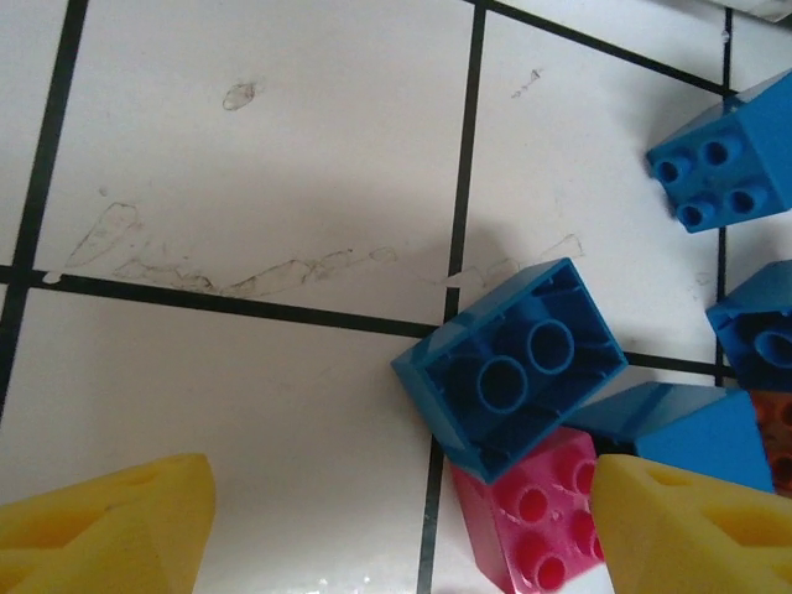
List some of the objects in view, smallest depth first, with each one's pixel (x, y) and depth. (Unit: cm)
- pink toy brick: [532, 530], 11.4 cm
- blue toy brick: [712, 431], 11.9 cm
- blue toy brick: [496, 379], 11.9 cm
- blue toy brick: [731, 163], 13.8 cm
- orange toy brick: [774, 410], 14.6 cm
- blue toy brick: [753, 324], 15.7 cm

